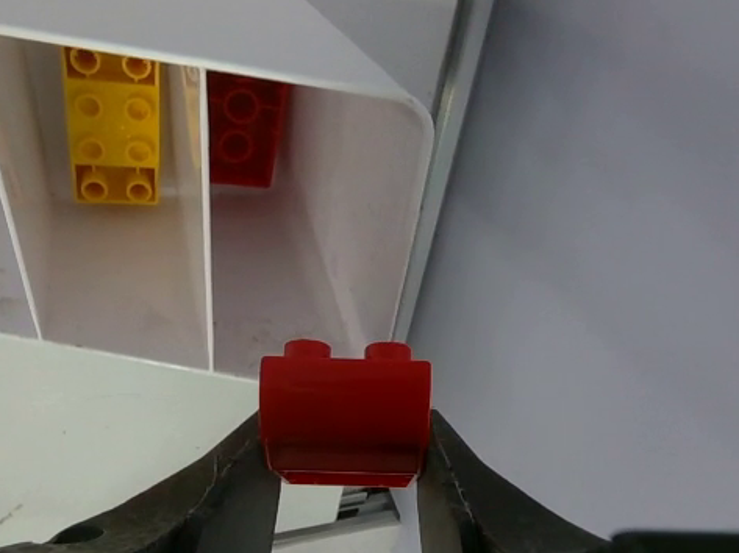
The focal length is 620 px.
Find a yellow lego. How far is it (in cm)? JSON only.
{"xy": [108, 125], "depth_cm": 22.1}
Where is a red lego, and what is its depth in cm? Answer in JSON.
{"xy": [242, 128], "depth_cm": 23.3}
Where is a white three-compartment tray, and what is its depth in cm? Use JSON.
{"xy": [408, 121], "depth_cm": 14.4}
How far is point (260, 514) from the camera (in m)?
0.116
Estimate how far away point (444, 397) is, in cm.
39.1
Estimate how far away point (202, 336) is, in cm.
19.8
